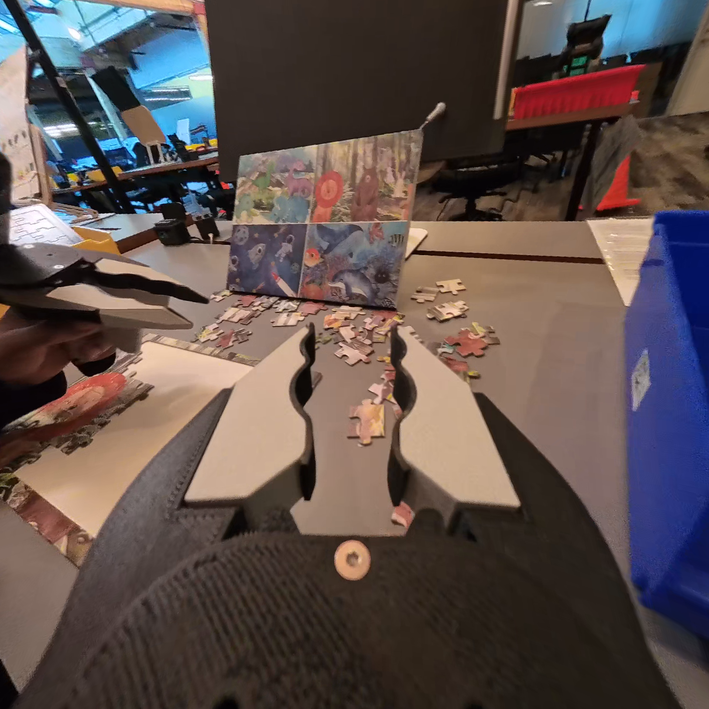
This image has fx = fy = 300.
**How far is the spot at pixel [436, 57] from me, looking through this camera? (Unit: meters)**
0.358 m, roughly.

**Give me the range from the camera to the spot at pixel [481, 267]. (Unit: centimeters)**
It's roughly 44.6 cm from the lens.

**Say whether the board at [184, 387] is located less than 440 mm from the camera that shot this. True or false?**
true

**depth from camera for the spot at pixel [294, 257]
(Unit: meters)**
Its depth is about 0.449 m.

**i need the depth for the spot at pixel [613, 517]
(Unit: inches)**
7.0 in.

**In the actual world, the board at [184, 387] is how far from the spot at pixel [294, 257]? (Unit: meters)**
Around 0.239 m.

